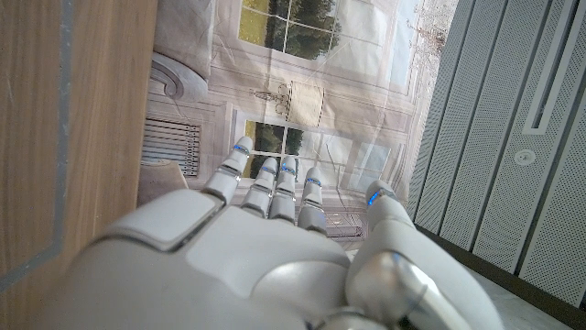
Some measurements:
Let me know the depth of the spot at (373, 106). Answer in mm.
approx. 657 mm

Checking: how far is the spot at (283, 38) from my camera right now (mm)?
approx. 569 mm

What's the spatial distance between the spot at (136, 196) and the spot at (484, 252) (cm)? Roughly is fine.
approx. 158 cm

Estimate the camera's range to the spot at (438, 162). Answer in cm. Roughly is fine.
approx. 142 cm

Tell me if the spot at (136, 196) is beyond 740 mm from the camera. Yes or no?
no

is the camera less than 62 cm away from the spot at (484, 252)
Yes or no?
no

